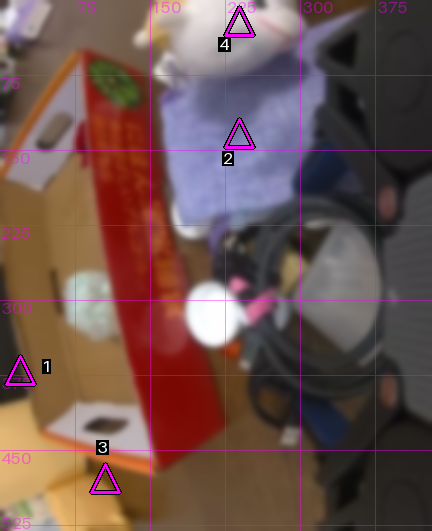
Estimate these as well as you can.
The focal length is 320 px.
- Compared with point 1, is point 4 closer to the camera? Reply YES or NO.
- YES
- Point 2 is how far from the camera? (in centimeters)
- 15.9 cm from the camera.
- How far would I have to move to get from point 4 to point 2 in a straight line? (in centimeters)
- Around 6.3 cm, point to point.
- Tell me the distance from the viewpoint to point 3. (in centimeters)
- Approximately 33.7 cm.
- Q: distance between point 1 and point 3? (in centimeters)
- I'd say 24.5 cm.
